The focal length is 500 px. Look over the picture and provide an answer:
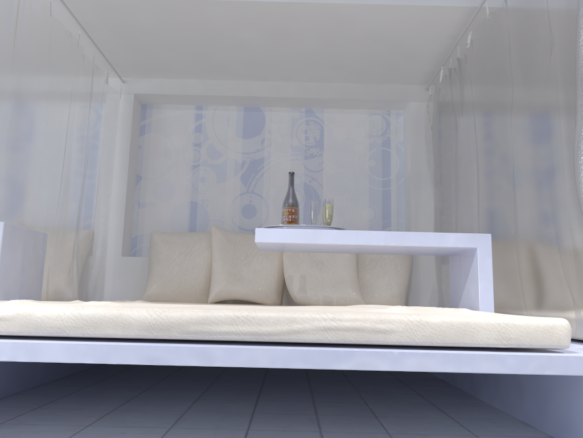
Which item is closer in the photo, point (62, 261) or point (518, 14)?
point (518, 14)

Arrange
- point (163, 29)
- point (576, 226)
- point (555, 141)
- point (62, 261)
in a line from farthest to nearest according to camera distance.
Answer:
point (163, 29) → point (62, 261) → point (555, 141) → point (576, 226)

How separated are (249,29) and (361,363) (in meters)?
2.23

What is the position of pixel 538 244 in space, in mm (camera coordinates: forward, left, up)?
(1957, -959, -100)

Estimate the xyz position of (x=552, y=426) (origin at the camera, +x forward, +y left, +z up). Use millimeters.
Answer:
(1707, -883, -700)

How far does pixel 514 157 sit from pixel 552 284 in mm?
586

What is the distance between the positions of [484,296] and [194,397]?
1350mm

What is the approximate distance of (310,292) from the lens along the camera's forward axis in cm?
315

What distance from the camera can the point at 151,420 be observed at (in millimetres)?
1796

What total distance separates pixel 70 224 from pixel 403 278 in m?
2.07

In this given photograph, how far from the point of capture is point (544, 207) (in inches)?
77.0

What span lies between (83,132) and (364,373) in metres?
2.24

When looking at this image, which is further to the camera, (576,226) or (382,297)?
(382,297)

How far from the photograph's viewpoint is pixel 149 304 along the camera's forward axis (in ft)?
6.22

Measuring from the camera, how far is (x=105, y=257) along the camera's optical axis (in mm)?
3377

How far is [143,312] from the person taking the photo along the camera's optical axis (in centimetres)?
146

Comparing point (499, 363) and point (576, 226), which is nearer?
point (499, 363)

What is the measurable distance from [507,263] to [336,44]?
1.69m

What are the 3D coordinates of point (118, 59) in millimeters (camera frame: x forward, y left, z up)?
(3397, 1166, 1071)

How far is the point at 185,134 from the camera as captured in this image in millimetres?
3823

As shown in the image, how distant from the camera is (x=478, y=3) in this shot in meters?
2.70

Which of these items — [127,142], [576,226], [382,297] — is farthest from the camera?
[127,142]

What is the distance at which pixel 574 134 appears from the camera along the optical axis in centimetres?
173
